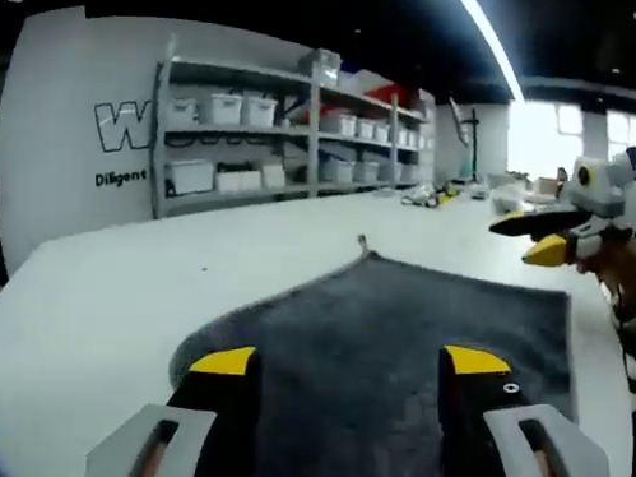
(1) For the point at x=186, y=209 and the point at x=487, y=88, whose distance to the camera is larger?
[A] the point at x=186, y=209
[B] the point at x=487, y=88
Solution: [B] the point at x=487, y=88
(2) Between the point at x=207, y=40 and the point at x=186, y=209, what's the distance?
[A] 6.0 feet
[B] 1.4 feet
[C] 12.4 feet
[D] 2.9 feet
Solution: [A] 6.0 feet
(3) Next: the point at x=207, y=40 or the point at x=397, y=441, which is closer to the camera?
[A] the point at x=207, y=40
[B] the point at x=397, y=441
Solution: [B] the point at x=397, y=441
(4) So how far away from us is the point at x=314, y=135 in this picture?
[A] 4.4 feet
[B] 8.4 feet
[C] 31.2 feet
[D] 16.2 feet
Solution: [B] 8.4 feet
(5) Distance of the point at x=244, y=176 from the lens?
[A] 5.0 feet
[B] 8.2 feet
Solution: [B] 8.2 feet
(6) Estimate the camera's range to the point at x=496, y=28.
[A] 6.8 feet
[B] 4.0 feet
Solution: [A] 6.8 feet
